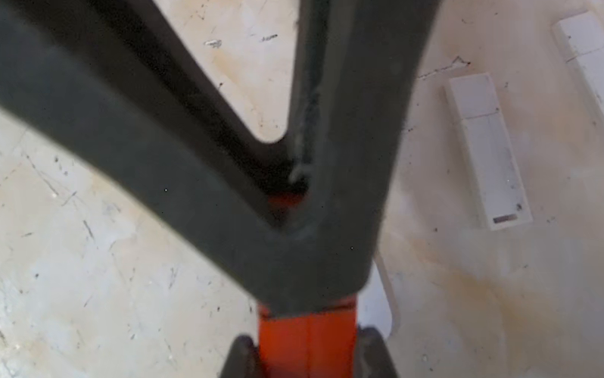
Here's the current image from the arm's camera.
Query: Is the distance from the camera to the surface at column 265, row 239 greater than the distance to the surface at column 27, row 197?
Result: No
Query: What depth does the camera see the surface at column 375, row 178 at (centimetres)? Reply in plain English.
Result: The surface at column 375, row 178 sits about 6.9 centimetres away.
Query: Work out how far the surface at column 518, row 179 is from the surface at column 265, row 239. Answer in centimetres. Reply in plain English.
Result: Around 15.5 centimetres, point to point.
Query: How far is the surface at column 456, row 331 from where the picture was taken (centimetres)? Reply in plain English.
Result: Somewhere near 19.9 centimetres.
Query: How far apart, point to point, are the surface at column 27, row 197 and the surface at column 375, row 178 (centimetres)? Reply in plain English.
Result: approx 15.6 centimetres
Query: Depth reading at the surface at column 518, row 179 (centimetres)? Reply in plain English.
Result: Around 20.0 centimetres.
